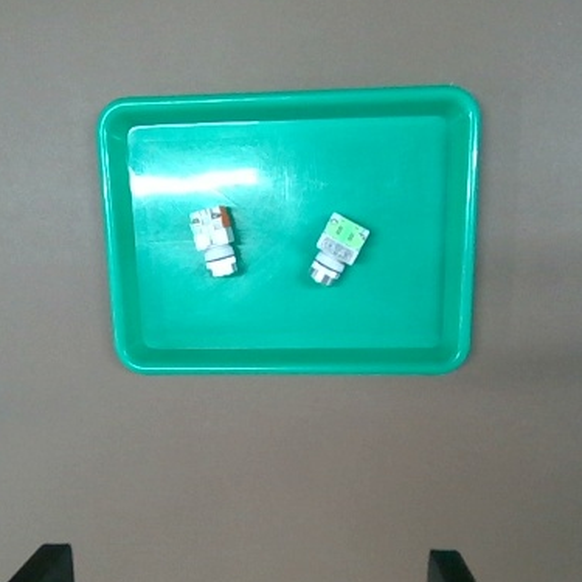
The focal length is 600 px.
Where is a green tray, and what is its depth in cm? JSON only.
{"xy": [385, 157], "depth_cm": 54.7}
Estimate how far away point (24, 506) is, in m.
0.659
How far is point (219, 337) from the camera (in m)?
0.599
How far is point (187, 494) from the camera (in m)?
0.641
